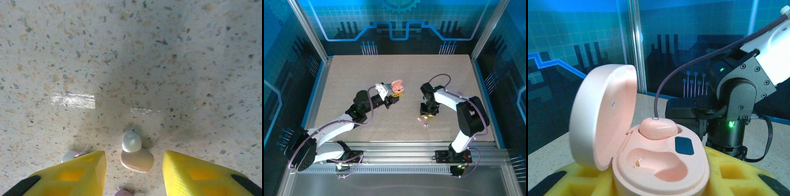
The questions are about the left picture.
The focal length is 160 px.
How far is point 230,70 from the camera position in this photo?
78 millimetres

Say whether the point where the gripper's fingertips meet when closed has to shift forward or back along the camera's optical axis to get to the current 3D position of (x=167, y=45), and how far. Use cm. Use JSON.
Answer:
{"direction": "back", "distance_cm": 1.8}

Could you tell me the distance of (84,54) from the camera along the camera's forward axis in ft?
0.266

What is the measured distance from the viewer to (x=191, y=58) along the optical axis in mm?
77

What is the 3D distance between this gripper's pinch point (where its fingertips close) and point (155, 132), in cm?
2.1

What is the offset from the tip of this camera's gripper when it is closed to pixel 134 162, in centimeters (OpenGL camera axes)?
(0.0, -0.1, 0.4)

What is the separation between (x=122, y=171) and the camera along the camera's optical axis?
121 mm

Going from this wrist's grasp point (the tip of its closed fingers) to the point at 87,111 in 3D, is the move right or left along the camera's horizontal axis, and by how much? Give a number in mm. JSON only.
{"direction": "left", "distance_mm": 28}

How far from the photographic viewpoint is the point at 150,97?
0.292 ft

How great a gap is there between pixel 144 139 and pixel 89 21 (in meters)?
0.075

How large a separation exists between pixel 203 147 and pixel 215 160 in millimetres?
15

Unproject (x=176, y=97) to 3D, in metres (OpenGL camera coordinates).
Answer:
(0.025, 0.001, -0.087)

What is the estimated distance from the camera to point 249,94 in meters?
0.083

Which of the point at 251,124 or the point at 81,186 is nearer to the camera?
the point at 81,186

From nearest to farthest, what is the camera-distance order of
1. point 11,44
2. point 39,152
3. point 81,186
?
point 81,186 → point 11,44 → point 39,152

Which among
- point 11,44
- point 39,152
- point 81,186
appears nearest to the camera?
point 81,186

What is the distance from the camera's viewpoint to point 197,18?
0.069 metres

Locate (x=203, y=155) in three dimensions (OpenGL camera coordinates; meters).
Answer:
(0.048, -0.037, -0.106)

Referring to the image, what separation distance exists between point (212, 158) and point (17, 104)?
0.132 metres

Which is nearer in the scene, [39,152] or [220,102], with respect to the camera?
[220,102]

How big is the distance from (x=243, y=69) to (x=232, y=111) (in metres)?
0.024

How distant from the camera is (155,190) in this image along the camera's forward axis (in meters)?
0.128

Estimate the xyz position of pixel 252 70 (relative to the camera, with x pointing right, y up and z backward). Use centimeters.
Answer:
(5.8, 1.4, -7.7)

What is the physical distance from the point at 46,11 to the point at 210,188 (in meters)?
0.100

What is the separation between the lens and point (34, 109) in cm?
10.1
